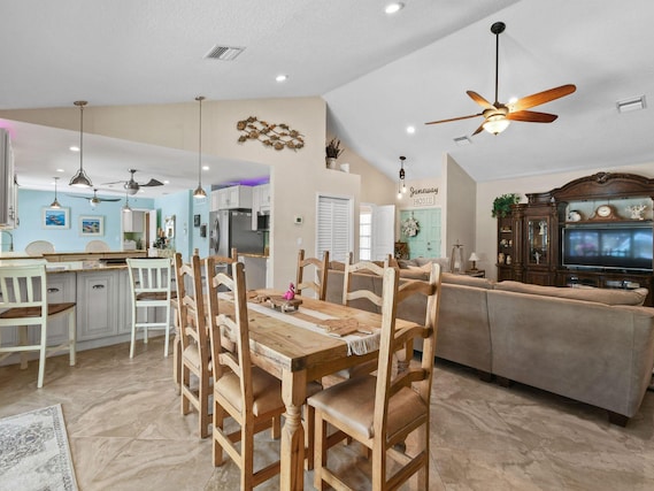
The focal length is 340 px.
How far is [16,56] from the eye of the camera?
2356mm

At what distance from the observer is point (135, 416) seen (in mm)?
2402

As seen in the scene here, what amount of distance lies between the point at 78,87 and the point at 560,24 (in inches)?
193

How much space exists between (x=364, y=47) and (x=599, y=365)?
3.75 m

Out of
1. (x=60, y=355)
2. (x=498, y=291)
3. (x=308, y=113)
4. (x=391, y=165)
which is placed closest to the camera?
(x=498, y=291)

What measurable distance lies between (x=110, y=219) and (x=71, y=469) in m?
9.62

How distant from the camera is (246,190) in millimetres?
6296

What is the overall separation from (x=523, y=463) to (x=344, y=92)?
17.7ft

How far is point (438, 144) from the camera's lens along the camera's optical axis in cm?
652

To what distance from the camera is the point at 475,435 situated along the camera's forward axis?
2204 millimetres

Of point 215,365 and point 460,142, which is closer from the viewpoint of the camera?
point 215,365

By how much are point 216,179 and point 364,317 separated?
5.33 m

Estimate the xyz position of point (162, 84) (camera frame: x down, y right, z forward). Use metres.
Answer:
(-1.69, -1.72, 3.60)

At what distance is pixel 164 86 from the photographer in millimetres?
3681

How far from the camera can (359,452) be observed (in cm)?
201

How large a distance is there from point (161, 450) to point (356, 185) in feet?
17.6

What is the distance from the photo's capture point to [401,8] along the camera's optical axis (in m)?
3.13

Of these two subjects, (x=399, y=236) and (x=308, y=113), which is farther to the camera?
(x=399, y=236)

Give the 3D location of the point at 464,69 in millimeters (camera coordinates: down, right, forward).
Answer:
(-2374, 1863, 4574)

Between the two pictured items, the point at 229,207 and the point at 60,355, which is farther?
the point at 229,207

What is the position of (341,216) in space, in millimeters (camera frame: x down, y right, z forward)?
(-542, 284, 6403)

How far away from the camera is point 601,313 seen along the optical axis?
2286mm

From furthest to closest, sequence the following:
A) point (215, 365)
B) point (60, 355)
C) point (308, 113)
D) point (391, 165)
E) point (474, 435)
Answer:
point (391, 165), point (308, 113), point (60, 355), point (474, 435), point (215, 365)
